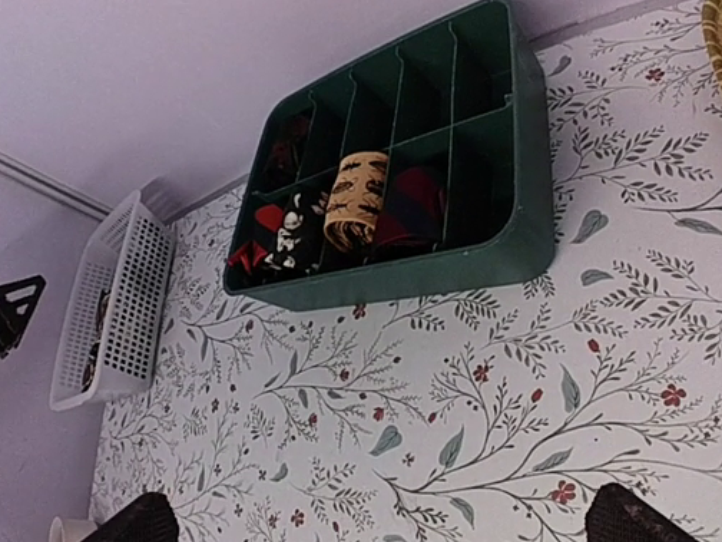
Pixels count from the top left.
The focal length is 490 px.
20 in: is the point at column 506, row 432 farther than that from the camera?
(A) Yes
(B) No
B
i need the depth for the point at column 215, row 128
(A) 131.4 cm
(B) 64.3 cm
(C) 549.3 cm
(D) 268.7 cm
B
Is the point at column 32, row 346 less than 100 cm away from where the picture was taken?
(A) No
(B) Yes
B
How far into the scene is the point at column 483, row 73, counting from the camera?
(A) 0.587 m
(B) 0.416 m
B
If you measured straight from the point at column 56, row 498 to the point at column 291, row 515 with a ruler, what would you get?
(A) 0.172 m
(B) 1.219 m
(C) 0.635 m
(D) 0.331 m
C
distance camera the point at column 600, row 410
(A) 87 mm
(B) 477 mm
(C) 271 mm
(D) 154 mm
C
